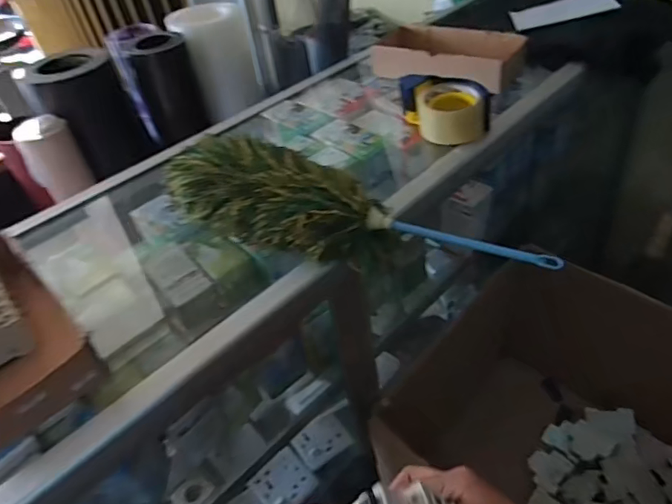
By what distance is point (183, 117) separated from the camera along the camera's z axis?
1550 mm

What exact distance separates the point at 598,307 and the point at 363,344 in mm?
524

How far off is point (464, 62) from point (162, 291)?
0.579 metres

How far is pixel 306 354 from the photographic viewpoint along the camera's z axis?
2.355 ft

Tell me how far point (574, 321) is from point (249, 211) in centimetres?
72.5

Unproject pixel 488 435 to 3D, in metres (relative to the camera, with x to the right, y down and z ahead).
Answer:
(0.299, 0.355, 0.989)

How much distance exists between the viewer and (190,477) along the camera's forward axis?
85.6 cm

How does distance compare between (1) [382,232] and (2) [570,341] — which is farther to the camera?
(2) [570,341]

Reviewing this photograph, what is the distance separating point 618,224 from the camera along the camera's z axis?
1326 millimetres

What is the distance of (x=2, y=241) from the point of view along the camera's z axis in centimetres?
59.4

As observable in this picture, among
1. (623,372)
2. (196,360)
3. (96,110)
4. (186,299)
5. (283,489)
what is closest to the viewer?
(196,360)

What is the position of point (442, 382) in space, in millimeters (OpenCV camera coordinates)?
(216, 262, 1024)

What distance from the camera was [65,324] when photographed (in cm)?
49.1

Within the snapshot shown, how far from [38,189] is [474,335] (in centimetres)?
132.0

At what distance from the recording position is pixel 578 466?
3.070 feet

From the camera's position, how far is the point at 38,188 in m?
1.538

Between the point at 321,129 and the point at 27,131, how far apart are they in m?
0.943

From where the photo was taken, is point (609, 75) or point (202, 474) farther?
point (609, 75)

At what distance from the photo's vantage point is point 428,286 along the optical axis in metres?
1.092

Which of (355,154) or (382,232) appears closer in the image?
(382,232)

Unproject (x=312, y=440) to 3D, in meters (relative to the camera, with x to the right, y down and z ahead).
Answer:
(-0.038, 0.328, 0.907)

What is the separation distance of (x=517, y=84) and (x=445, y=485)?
0.855 metres

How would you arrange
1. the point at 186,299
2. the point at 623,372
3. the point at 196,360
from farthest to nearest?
the point at 623,372 → the point at 186,299 → the point at 196,360
